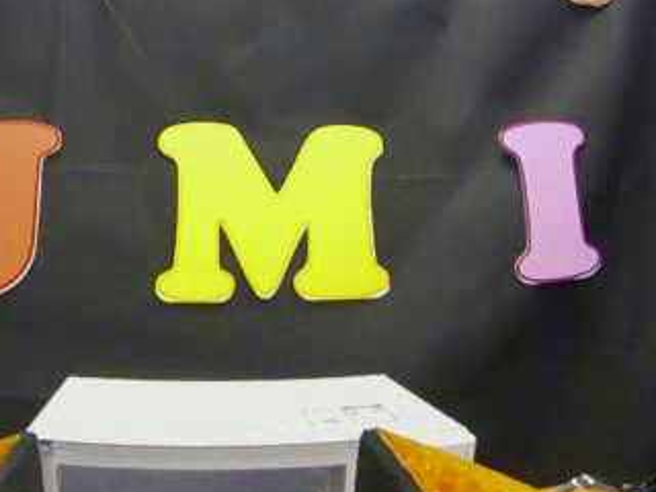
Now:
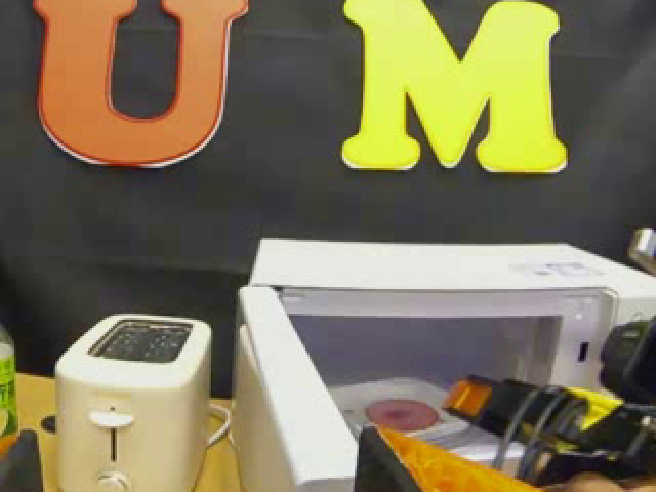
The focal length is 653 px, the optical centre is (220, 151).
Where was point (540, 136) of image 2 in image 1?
[361, 262]
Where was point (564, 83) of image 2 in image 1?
[388, 206]
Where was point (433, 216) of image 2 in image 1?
[248, 346]
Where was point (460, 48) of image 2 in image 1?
[277, 178]
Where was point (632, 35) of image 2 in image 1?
[463, 152]
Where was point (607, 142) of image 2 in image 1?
[435, 262]
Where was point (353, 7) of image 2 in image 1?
[168, 140]
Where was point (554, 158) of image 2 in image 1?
[376, 284]
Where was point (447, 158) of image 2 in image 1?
[264, 289]
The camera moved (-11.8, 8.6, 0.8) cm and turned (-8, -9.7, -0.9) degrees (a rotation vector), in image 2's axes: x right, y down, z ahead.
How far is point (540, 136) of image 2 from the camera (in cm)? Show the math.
Match in image 1: (361, 262)
Lens distortion: too large to triangulate
Depth ≈ 91.2 cm
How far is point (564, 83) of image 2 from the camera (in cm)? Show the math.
Match in image 1: (388, 206)
Lens distortion: too large to triangulate
Depth ≈ 91.6 cm
